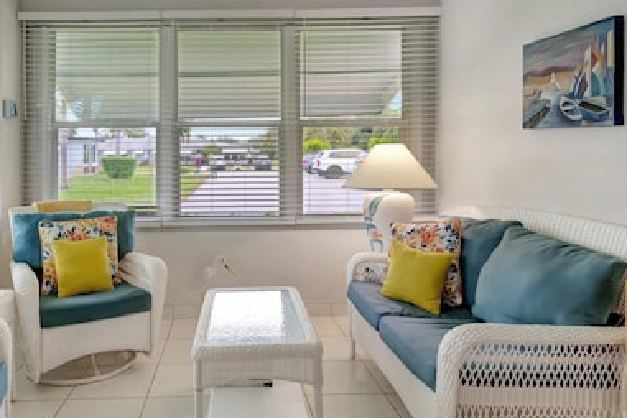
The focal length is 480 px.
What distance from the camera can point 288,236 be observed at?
369cm

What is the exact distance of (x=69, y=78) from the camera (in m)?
3.36

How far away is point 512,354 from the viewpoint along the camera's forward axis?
1.90 metres

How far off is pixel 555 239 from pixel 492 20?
1388 mm

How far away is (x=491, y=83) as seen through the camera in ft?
10.0

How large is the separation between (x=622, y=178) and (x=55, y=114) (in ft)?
11.3

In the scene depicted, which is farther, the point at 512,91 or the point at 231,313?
the point at 512,91

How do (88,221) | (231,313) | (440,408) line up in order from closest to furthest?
(440,408) < (231,313) < (88,221)

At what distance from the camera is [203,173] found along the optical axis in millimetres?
3600

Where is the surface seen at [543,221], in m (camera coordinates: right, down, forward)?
(1.10, 0.04, 2.59)

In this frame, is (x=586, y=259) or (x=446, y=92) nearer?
(x=586, y=259)

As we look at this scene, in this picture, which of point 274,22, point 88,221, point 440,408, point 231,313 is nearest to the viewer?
point 440,408

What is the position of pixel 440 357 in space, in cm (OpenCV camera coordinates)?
(43, 52, 187)

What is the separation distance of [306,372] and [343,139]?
219 cm

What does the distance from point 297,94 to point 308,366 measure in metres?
2.27

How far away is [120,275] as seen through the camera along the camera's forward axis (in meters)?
2.83

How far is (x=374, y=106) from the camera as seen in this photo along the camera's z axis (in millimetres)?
3747

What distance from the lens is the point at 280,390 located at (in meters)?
2.21

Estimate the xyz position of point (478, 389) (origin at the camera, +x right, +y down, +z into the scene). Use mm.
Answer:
(563, 627, 1899)

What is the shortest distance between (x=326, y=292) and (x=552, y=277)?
6.23 feet

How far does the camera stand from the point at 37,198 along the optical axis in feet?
11.2

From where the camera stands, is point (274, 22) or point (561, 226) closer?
point (561, 226)

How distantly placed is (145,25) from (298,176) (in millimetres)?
1621
